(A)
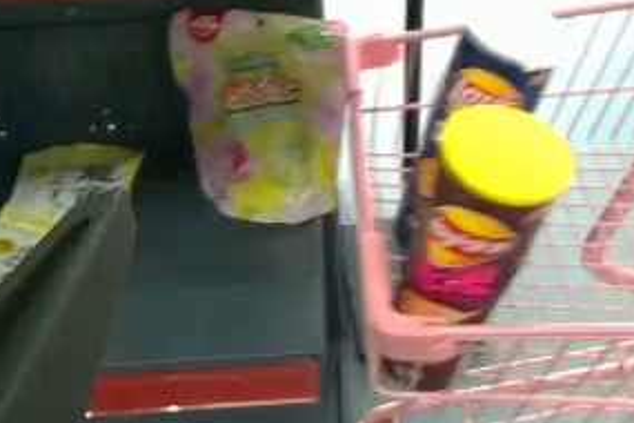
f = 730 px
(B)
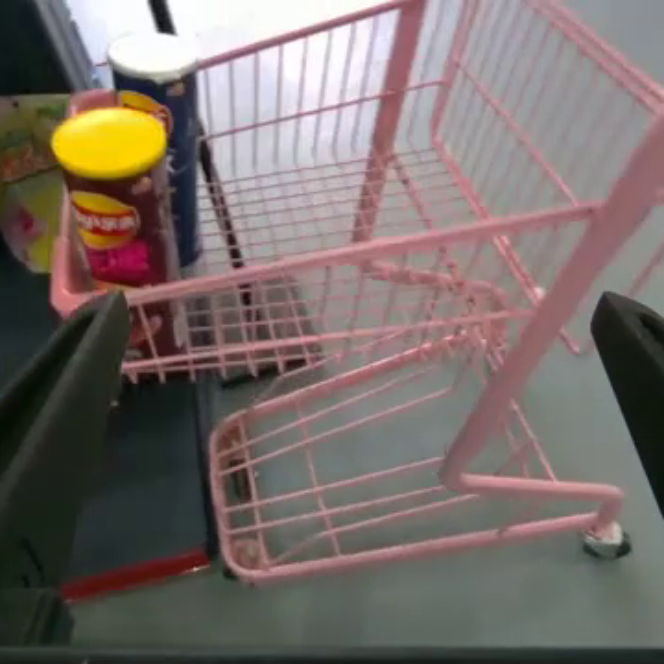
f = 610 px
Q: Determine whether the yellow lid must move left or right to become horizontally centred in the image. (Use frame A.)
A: left
